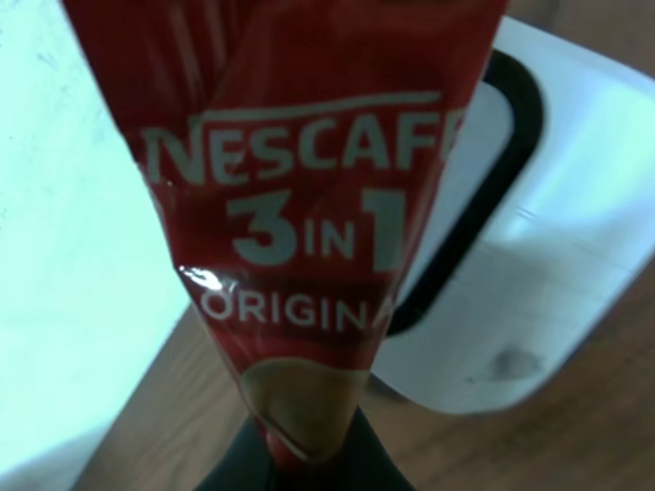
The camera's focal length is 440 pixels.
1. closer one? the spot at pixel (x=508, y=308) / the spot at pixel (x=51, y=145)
The spot at pixel (x=508, y=308)
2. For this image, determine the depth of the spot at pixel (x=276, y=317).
0.062 metres
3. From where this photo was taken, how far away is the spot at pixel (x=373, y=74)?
0.055 metres
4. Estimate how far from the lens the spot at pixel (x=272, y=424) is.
0.067 metres
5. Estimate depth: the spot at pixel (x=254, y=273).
0.061 metres
